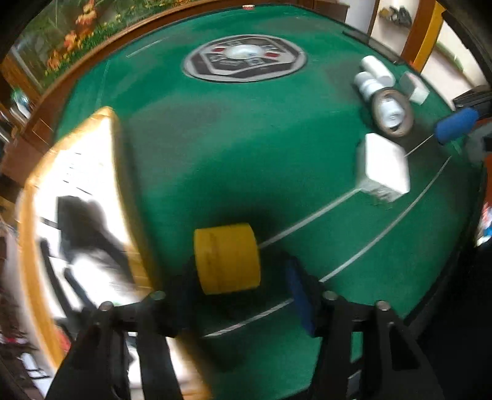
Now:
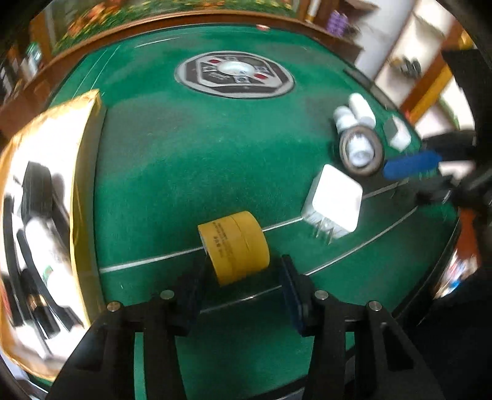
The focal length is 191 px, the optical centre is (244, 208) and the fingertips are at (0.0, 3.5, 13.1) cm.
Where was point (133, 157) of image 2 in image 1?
[173, 163]
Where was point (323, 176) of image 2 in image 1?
[369, 145]
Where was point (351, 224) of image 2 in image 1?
[404, 186]
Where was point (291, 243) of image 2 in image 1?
[355, 214]
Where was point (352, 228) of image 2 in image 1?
[405, 189]
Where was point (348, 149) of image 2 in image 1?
[380, 113]
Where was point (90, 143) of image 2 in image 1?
[120, 160]
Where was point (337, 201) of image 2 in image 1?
[389, 167]
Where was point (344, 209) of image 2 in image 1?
[397, 173]
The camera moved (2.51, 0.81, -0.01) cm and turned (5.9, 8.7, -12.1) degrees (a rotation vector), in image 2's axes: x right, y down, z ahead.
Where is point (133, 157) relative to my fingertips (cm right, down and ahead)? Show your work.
In image 1: (173, 163)
Lens distortion: too large to triangulate
Estimated depth: about 15.1 cm
Right of the camera: about -10.4 cm
Down from the camera: about -4.8 cm
From the fingertips = (right, down, depth) - fingertips = (-10.4, -4.8, 15.1) - (0.0, 3.5, 13.1) = (-10.4, -8.3, 2.0) cm
If I closed now, would that point be between the fingertips? no
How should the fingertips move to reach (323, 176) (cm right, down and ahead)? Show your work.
In image 1: (369, 145)
Lens distortion: too large to triangulate
Estimated depth: about 14.4 cm
Right of the camera: about 6.4 cm
Down from the camera: about -2.6 cm
From the fingertips = (right, down, depth) - fingertips = (6.4, -2.6, 14.4) - (0.0, 3.5, 13.1) = (6.4, -6.1, 1.3) cm
If I closed now, would that point be between the fingertips? no
